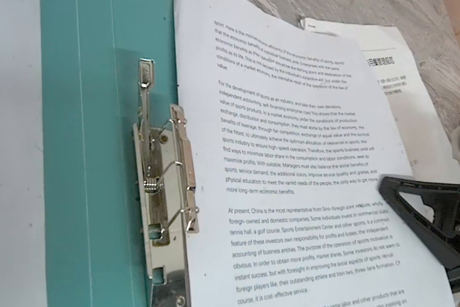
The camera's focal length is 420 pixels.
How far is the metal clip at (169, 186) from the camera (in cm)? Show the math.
Real size ≈ 3.0 cm
Edges: (138, 190), (195, 184)
Apparent size = √((195 − 138)² + (190 − 184)²) = 57 px
Distance = focal length × real size ÷ apparent size = 420 × 3.0 ÷ 57 = 22.1 cm
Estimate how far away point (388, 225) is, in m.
0.374
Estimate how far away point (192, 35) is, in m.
0.293
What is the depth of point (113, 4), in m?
0.262
